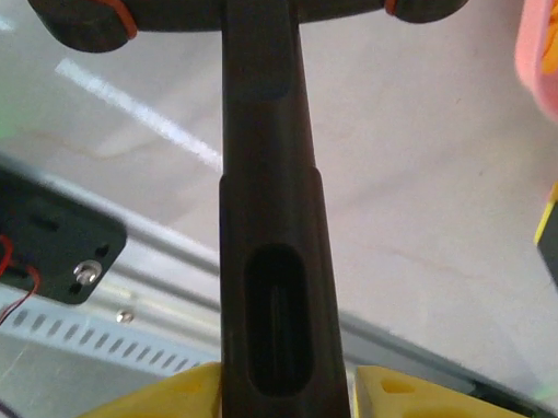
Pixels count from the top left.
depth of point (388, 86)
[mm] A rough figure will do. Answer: 238 mm
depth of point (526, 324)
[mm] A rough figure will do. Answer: 402 mm
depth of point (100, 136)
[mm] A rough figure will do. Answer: 224 mm
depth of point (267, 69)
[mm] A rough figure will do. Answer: 93 mm
